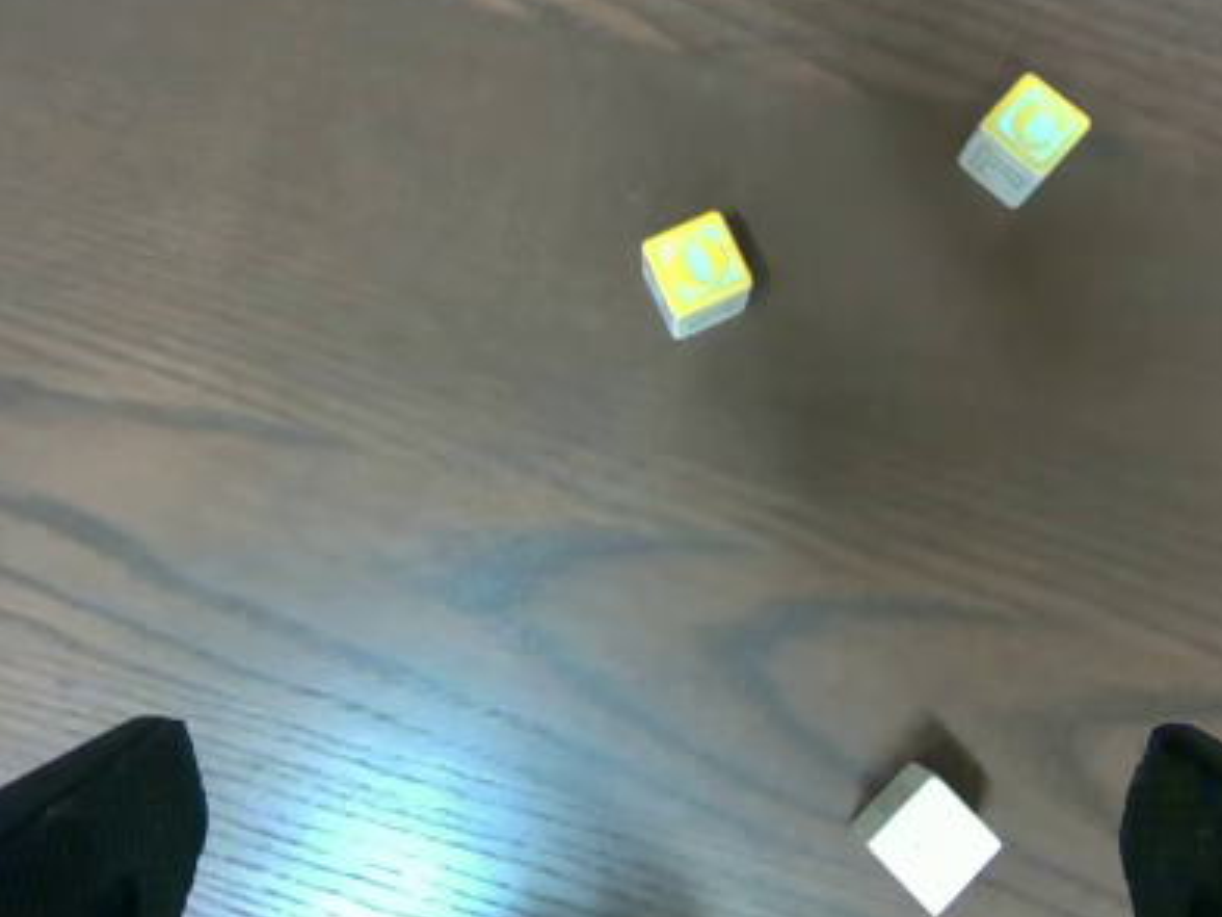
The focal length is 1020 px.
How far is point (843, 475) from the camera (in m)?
0.36
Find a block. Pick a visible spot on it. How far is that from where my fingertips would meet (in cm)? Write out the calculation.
Where the fingertips would meet: pixel (644, 777), depth ≈ 9.5 cm
Block: pixel (927, 834), depth ≈ 31.1 cm
Forward = object depth - fingertip depth = 31.1 - 9.5 = 21.6 cm
Right of the fingertips ≈ 8.5 cm
Down from the fingertips ≈ 9.4 cm
Straight-line distance = √(forward² + right² + down²) = √(21.6² + 8.5² + 9.4²) = 25.0 cm
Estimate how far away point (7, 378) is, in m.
0.37
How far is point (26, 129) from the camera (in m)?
0.39
